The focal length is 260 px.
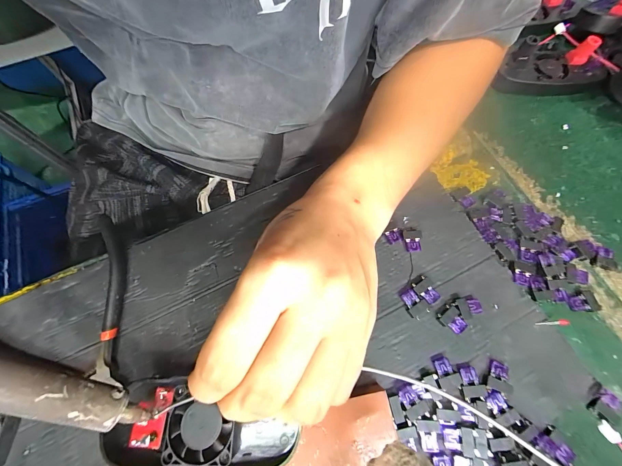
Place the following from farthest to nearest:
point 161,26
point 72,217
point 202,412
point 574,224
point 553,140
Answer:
point 72,217
point 553,140
point 574,224
point 161,26
point 202,412

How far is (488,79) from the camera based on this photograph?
0.728ft

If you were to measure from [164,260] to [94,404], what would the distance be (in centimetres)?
11.4

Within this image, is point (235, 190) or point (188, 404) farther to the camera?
point (235, 190)

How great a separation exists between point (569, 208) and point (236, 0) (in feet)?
1.063

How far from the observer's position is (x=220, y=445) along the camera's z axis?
0.153m

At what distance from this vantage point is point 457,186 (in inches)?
9.81

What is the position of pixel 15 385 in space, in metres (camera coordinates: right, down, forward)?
(-0.131, 0.067, 0.116)

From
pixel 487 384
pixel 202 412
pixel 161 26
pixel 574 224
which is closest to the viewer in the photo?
pixel 202 412

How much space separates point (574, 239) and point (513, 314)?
0.308 ft

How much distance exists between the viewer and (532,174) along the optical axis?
0.256 metres

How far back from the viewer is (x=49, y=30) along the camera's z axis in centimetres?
57.7

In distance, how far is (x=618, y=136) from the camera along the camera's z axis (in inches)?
10.89

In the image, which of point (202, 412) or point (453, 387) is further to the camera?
point (453, 387)

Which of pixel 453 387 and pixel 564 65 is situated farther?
pixel 564 65

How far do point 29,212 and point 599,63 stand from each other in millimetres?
1448

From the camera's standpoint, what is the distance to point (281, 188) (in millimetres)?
251

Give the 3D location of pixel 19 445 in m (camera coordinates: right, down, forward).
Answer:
(-0.203, 0.147, 0.181)

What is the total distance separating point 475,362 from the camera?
0.642 feet

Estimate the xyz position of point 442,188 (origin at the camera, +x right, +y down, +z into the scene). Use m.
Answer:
(0.124, -0.043, 0.250)

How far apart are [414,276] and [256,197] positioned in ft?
0.512

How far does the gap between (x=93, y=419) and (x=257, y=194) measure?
0.601 feet

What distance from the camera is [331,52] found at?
201 millimetres
